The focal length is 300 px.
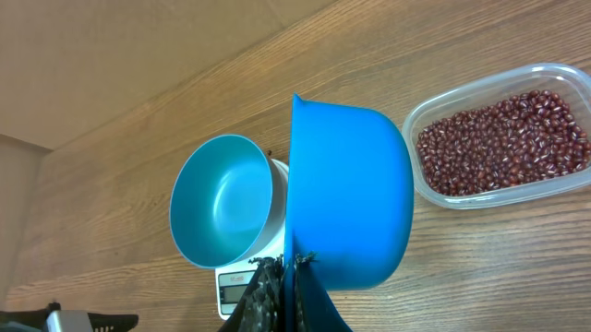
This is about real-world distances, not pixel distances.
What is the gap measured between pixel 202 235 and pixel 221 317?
129 millimetres

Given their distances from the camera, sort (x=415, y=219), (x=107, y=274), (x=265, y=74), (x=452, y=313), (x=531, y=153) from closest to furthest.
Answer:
(x=531, y=153)
(x=452, y=313)
(x=415, y=219)
(x=265, y=74)
(x=107, y=274)

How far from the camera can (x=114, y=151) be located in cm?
71.3

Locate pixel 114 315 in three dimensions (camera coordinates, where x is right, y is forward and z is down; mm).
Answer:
(-195, 326, 166)

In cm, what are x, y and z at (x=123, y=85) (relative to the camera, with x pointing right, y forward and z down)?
(-37.2, 65.2, -17.4)

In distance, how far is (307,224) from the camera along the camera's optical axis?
0.09 metres

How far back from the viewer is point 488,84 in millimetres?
286

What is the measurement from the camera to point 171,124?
0.63m

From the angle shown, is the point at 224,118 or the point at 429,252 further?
the point at 224,118

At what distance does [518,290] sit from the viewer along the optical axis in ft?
0.93

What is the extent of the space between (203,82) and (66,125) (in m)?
0.43

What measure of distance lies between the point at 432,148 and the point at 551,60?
169mm

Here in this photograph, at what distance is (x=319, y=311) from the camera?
61mm

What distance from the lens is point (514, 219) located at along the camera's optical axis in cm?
30.1

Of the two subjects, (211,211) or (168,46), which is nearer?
(211,211)

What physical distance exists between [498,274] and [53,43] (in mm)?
760

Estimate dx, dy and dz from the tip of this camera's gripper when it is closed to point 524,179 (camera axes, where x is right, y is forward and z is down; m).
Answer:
(0.209, 0.174, -0.021)

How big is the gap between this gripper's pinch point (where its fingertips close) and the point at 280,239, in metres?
0.30

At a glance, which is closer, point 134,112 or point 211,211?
point 211,211

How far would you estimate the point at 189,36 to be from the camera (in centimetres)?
55.1

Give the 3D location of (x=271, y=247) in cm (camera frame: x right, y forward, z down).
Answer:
(-2.9, 38.9, 10.8)

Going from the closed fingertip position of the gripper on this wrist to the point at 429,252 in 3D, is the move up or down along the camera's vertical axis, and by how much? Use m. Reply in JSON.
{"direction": "down", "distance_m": 0.062}

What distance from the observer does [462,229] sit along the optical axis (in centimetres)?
32.1

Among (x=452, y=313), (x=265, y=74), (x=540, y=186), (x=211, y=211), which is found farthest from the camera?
(x=265, y=74)

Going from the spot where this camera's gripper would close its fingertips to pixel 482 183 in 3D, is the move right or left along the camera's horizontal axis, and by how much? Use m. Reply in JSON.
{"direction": "right", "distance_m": 0.179}

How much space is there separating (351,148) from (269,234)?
0.890 ft

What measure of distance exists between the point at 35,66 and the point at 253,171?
0.52 meters
